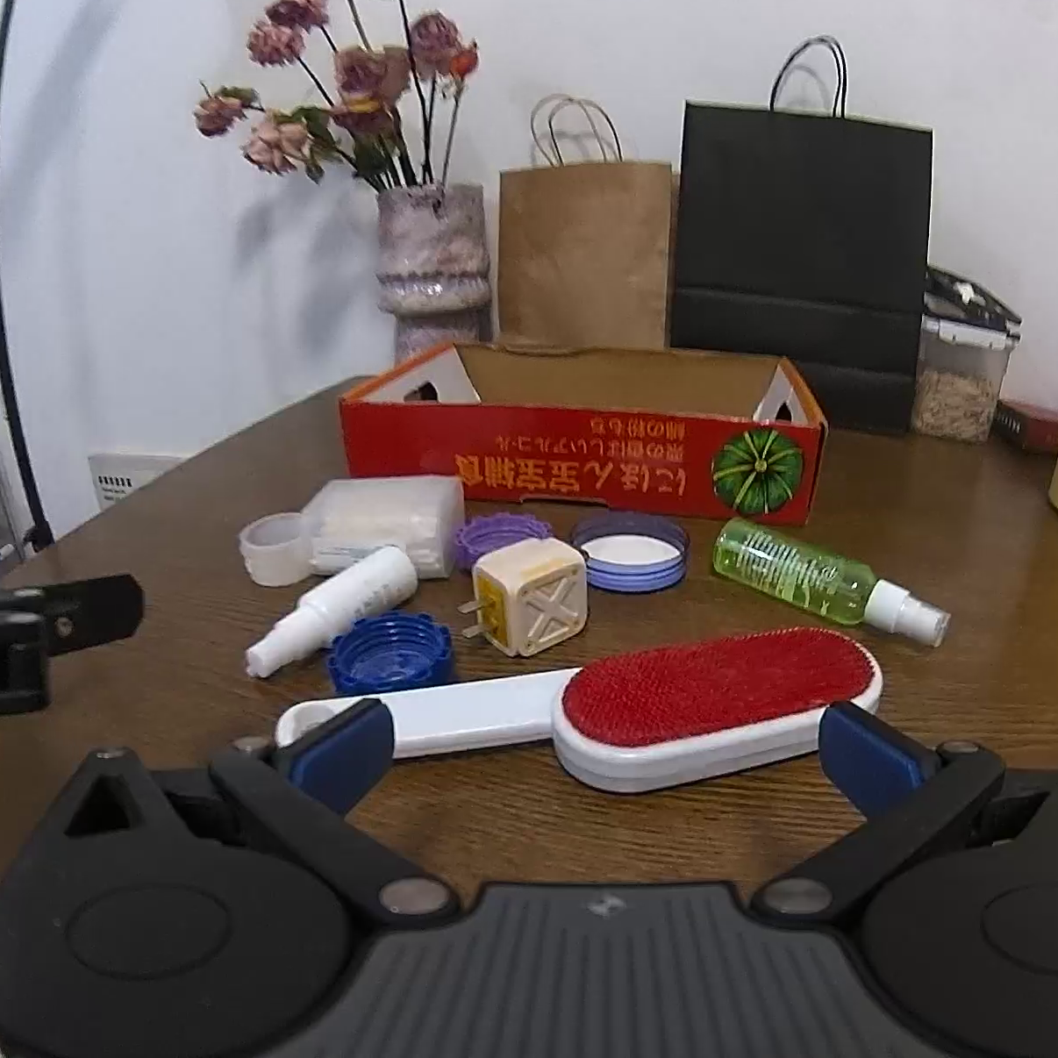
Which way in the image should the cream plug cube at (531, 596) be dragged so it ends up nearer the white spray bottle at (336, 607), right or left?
Left
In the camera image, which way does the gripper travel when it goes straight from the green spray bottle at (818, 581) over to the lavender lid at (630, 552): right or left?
Left
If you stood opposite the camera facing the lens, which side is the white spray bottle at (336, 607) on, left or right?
Right
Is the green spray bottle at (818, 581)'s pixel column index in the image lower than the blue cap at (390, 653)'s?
No
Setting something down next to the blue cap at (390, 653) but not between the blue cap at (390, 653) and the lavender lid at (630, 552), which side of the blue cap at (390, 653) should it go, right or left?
Left
